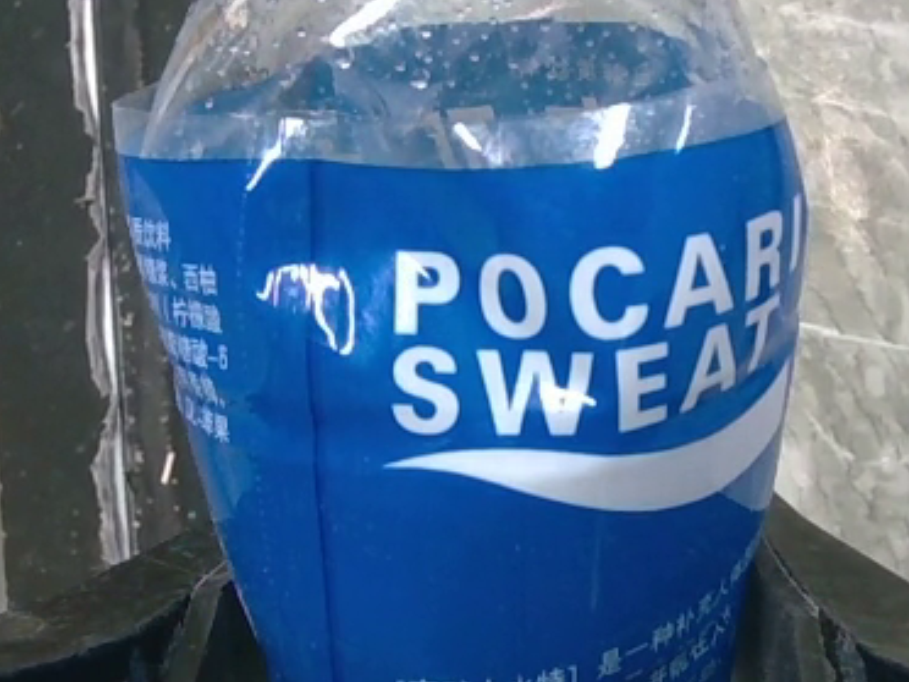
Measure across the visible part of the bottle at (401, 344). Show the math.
True size ≈ 5.0 cm
Endpoints: (167, 344), (795, 344)
Size in the image = 795 - 167 = 628 px
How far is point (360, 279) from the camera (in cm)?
6.5
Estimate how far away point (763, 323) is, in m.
0.072
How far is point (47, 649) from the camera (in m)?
0.074
